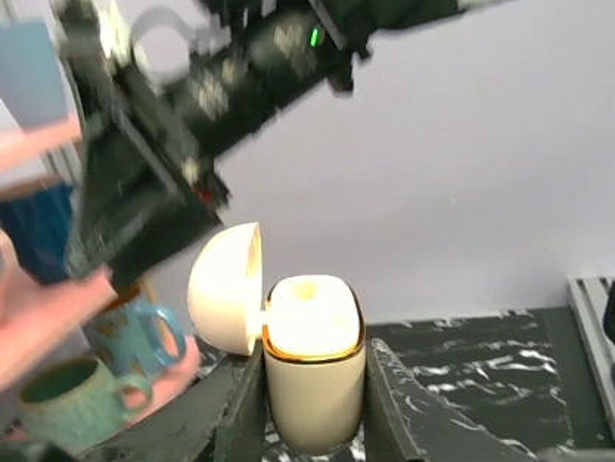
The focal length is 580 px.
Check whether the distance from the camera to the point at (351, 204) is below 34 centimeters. No
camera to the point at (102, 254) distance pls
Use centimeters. It's 31.4 centimeters away.
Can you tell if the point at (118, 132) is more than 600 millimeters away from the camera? No
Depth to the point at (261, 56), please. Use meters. I'd estimate 0.341 meters.
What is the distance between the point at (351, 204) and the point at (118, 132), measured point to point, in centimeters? 53.3 centimeters or so.
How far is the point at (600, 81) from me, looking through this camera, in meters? That's 0.718 meters.
